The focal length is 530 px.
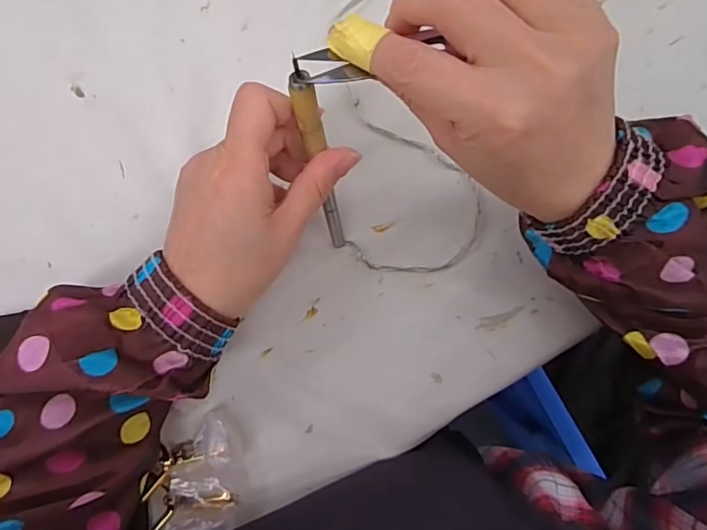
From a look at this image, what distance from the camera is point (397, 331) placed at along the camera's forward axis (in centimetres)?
33.9

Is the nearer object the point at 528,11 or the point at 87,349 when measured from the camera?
the point at 528,11

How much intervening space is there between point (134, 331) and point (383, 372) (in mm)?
155

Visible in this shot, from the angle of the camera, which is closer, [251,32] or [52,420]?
[52,420]

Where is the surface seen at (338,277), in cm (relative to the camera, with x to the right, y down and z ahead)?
(-1.0, 0.8, 34.0)

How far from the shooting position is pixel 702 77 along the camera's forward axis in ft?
1.201

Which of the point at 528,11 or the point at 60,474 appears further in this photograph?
the point at 60,474

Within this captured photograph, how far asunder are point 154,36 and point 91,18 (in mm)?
42

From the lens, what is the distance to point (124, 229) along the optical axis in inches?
13.04

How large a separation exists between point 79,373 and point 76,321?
0.094ft

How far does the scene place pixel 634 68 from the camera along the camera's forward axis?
1.202 feet

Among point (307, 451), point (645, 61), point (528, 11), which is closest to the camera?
point (528, 11)

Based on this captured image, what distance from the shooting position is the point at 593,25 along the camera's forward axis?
198 mm

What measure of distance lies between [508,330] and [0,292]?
12.77 inches

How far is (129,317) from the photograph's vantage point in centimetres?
25.1

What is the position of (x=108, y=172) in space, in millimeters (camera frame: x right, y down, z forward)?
(-158, -60, 332)

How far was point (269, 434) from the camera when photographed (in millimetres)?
325

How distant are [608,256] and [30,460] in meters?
0.283

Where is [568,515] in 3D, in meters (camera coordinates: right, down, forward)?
(0.117, 0.137, 0.294)

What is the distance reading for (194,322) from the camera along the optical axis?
25.0cm

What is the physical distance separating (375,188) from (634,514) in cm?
23.7

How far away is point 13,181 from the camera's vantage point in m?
0.328

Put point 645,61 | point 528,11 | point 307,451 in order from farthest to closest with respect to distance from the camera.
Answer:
1. point 645,61
2. point 307,451
3. point 528,11
